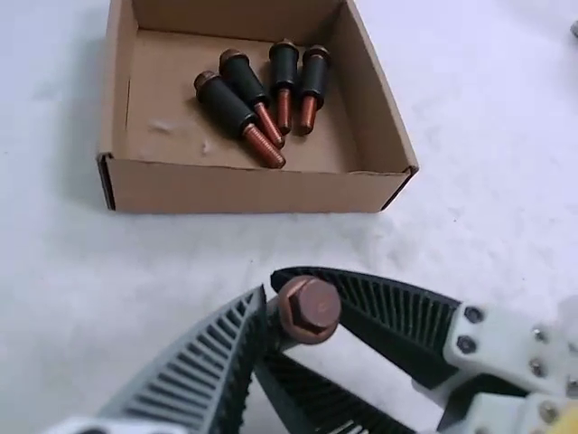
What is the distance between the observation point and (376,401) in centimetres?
18.6

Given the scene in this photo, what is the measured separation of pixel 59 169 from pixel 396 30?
0.994 ft

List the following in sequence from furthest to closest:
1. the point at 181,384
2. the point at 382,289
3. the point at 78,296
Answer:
the point at 78,296 > the point at 382,289 > the point at 181,384

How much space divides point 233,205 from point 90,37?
0.556 ft

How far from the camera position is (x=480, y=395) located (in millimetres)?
103

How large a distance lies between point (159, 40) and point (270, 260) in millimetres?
180

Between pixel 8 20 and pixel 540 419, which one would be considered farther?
pixel 8 20

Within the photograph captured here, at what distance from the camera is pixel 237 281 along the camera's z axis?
203 mm

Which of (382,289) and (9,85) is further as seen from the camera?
(9,85)

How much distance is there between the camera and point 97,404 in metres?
0.162

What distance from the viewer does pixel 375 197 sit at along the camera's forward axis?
0.229 meters

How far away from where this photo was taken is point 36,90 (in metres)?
0.244

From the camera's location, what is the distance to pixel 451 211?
259mm

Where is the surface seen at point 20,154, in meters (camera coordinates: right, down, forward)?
(-0.143, -0.035, 0.218)

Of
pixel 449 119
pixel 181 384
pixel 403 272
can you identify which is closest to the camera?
pixel 181 384

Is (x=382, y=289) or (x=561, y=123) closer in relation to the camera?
(x=382, y=289)

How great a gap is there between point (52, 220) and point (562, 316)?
10.95 inches

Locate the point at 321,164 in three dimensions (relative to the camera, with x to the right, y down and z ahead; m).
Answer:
(0.020, -0.035, 0.254)

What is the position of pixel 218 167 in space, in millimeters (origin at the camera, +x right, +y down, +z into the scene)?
(-32, -24, 186)

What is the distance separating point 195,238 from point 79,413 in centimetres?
9.0

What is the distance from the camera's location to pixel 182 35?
11.46 inches

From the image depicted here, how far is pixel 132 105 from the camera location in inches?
9.70
